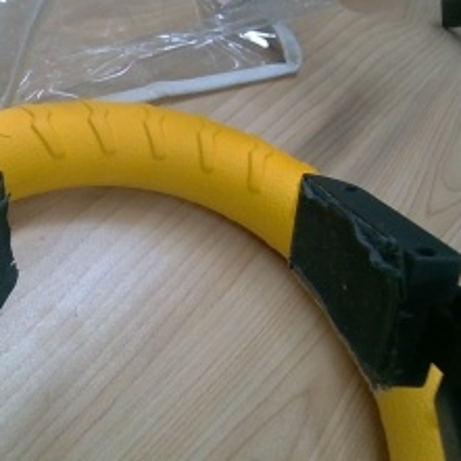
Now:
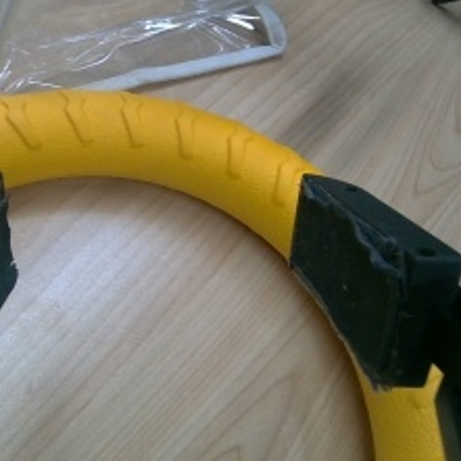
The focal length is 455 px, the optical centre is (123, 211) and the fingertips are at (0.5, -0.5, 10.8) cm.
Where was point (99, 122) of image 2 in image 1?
[122, 132]
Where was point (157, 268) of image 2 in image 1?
[174, 279]
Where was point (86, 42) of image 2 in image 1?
[107, 54]
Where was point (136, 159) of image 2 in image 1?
[156, 171]
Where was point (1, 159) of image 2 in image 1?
[24, 167]
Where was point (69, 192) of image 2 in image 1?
[88, 202]
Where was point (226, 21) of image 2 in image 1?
[242, 39]
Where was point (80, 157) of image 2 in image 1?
[101, 167]
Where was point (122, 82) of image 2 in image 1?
[140, 94]
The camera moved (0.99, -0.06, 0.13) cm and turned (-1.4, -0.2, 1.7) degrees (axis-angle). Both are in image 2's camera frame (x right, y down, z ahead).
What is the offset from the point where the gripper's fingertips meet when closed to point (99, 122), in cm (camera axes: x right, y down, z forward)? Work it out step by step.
Match in image 1: (122, 132)
Lens distortion: small
Corrected for the turn = (122, 132) rotated by (1.4, 0.2, -1.7) degrees = (121, 121)
Shift in x = 121 - 99 = 22 px
Pixels from centre = 121 - 123 = -2 px
Depth = (focal length × move right - pixels from centre × move ahead) / shift = (455 × 0.99 - (-2) × 0.13) / 22 = (450.45 - (-0.26)) / 22 = 450.71 / 22 = 20.5 cm
Right of the camera = (x - centre x) × depth / focal length = (99 - 123) × 20.5 / 455 = -1.1 cm
Down from the camera = (y - centre y) × depth / focal length = (122 - 211) × 20.5 / 455 = -4.0 cm
From the fingertips = (right, down, depth) - fingertips = (-1.1, -4.0, 20.5) - (0.5, -0.5, 10.8) = (-1.6, -3.5, 9.7) cm
Between the fingers? no
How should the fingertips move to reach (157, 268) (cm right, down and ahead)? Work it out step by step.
Match in image 1: (174, 279)
Lens distortion: small
Corrected for the turn = (174, 279) rotated by (1.4, 0.2, -1.7) degrees = (177, 266)
Shift in x = 177 - 157 = 20 px
Pixels from centre = 177 - 123 = 54 px
Depth = (focal length × move right - pixels from centre × move ahead) / shift = (455 × 0.99 - 54 × 0.13) / 20 = (450.45 - 7.02) / 20 = 443.43 / 20 = 22.2 cm
Right of the camera = (x - centre x) × depth / focal length = (157 - 123) × 22.2 / 455 = 1.7 cm
Down from the camera = (y - centre y) × depth / focal length = (268 - 211) × 22.2 / 455 = 2.8 cm
From the fingertips = (right, down, depth) - fingertips = (1.7, 2.8, 22.2) - (0.5, -0.5, 10.8) = (1.2, 3.3, 11.4) cm
Between the fingers? no
